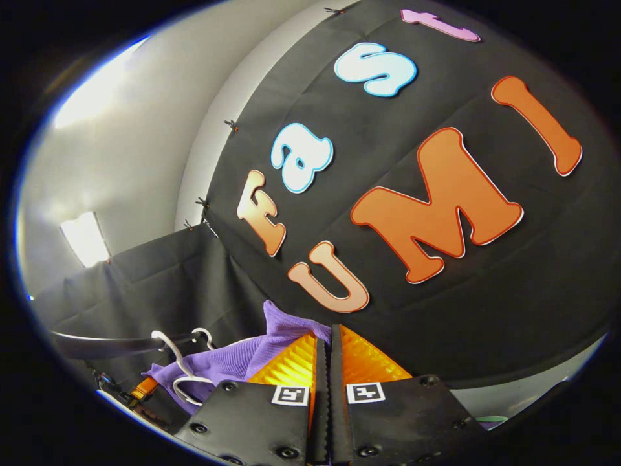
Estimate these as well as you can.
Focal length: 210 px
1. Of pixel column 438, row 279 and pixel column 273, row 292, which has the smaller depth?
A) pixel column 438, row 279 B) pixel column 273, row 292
A
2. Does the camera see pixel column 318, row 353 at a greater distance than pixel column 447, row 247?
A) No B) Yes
A
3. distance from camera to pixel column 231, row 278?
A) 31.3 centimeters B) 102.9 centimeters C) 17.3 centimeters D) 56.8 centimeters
B
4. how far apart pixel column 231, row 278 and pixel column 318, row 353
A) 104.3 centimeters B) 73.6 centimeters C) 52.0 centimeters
A
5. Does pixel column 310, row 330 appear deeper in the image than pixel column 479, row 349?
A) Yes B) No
B
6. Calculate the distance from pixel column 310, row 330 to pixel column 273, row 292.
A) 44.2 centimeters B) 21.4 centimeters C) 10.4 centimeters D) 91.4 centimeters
D
